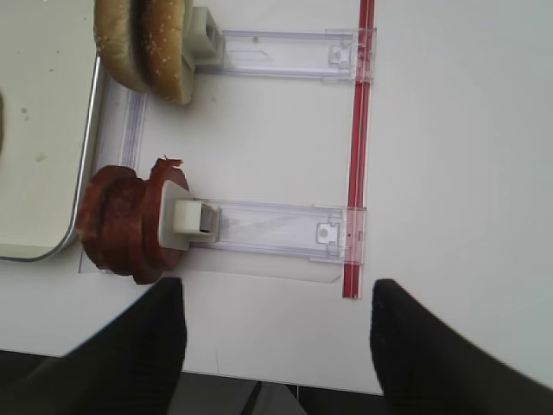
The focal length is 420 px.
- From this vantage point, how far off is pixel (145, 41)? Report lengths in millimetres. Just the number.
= 247
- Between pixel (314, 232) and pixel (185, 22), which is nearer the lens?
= pixel (185, 22)
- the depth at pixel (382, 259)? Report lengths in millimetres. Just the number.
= 280
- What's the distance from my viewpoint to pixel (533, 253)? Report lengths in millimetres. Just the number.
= 273
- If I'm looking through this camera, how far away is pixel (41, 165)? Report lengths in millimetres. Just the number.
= 309
